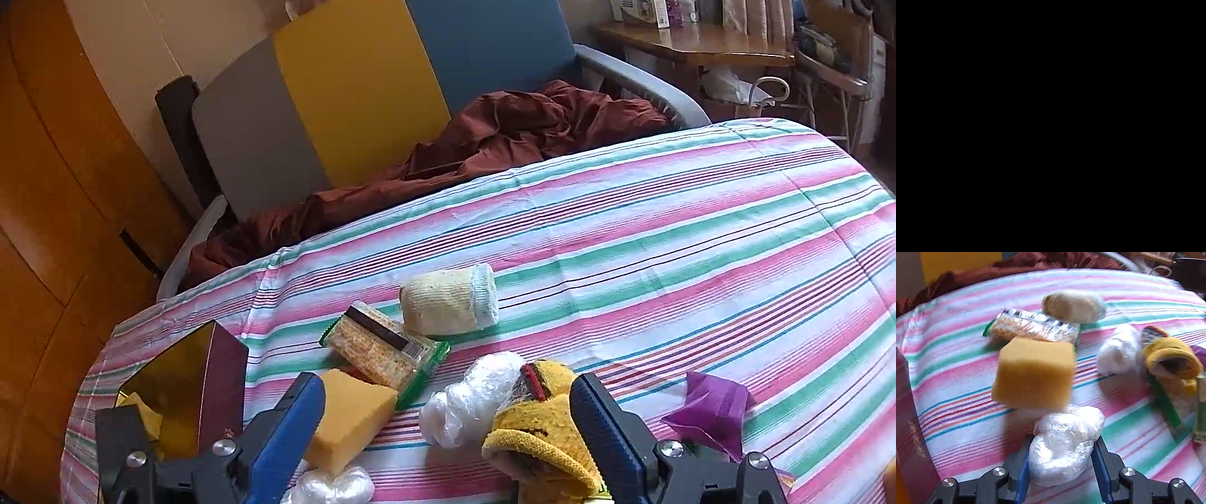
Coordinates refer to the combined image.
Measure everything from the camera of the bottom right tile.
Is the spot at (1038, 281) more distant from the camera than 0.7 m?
no

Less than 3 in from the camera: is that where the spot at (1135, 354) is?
no

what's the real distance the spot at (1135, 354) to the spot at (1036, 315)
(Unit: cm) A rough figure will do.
about 12 cm

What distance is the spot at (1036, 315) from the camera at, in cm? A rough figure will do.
about 20 cm

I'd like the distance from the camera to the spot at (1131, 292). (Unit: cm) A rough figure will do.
about 31 cm

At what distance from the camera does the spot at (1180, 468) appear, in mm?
about 113 mm

